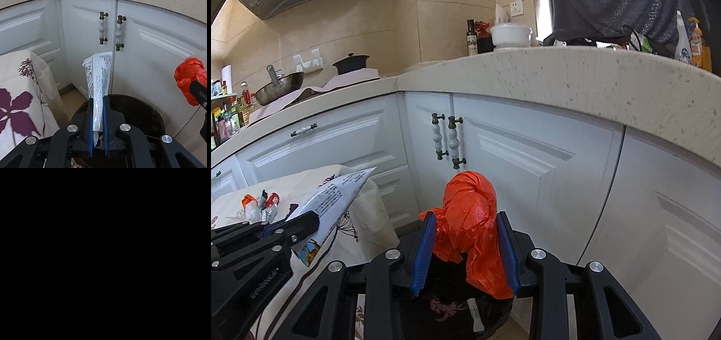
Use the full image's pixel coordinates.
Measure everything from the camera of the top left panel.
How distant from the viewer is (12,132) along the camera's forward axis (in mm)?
150

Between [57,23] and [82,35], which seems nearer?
[82,35]

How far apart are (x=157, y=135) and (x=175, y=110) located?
96 mm

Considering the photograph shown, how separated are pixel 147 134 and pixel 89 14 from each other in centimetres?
48.7

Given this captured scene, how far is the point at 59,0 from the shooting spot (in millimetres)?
576

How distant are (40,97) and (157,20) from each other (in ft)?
1.112

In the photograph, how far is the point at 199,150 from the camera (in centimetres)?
34.4

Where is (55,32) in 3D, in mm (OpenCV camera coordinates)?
(-270, -284, 678)

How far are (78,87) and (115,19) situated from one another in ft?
2.009

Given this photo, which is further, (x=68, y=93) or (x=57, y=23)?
(x=68, y=93)

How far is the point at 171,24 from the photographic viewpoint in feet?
0.882

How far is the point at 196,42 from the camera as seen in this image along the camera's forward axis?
0.240 metres

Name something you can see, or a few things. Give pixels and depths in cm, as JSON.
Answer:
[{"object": "black trash bin", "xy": [142, 114], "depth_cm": 43.3}, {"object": "orange bag", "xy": [191, 78], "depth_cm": 14.2}, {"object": "floral cloth", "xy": [8, 88], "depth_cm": 21.6}, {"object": "flat white printed wrapper", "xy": [98, 79], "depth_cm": 13.2}]

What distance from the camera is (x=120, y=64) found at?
48.3cm

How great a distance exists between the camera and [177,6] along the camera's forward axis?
0.209m

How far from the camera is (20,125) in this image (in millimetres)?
162

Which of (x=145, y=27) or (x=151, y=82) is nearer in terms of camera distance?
(x=145, y=27)

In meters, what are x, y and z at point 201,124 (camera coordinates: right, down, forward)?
(0.293, 0.130, 0.312)
